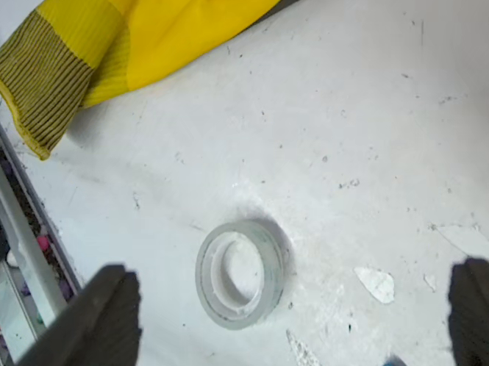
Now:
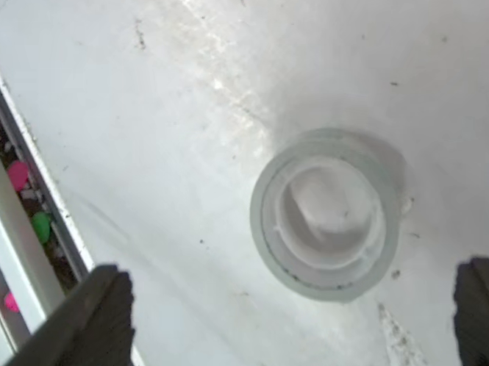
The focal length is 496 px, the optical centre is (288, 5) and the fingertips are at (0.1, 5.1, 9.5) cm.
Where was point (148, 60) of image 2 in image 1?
[142, 214]
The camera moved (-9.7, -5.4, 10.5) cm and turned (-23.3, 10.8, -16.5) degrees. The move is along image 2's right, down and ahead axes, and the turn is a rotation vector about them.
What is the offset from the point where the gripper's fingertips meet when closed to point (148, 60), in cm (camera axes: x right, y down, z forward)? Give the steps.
Same point in image 1: (142, 214)
Lens distortion: small
Corrected for the turn = (142, 214) rotated by (23.3, -10.8, 16.5) degrees = (20, -52)
Disparity in x = 20 - 148 = -128 px
Pixels from centre = 20 - 288 = -268 px
Depth = (focal length · move right - pixels from centre · move ahead) / disparity = (496 · (-9.7) - (-268) · 10.5) / (-128) = (-4811.2 - (-2814)) / (-128) = -1997.2 / (-128) = 15.6 cm
Right of the camera = (x - centre x) · depth / focal length = (148 - 288) · 15.6 / 496 = -4.4 cm
Down from the camera = (y - centre y) · depth / focal length = (60 - 5) · 15.6 / 496 = 1.7 cm
From the fingertips = (right, down, depth) - fingertips = (-4.4, 1.7, 15.6) - (0.1, 5.1, 9.5) = (-4.5, -3.4, 6.1) cm
Would closing now pinch that exact spot? no
